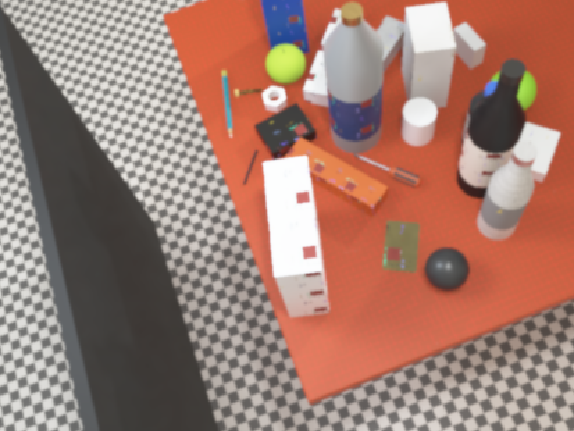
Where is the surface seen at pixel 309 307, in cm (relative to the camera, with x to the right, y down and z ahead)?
(3.4, 14.0, 103.3)

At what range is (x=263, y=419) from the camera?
1.802m

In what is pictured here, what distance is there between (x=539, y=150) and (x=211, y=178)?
1.204 m

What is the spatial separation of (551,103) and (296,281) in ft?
1.921

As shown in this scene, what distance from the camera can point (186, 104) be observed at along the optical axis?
2.252 metres

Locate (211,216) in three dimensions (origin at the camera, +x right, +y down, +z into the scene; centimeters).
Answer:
(-22.9, 0.2, 207.0)

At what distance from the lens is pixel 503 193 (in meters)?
0.956

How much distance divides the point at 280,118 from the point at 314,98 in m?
0.076

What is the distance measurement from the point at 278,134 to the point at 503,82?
1.399 feet

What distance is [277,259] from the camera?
904 mm

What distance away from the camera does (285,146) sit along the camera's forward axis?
1.169 m

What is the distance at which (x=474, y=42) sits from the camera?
118.4cm

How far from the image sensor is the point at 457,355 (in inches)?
71.44

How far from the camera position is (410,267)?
3.546ft

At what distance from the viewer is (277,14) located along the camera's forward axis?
46.29 inches

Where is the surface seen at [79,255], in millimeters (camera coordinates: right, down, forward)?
(-338, 64, 1107)
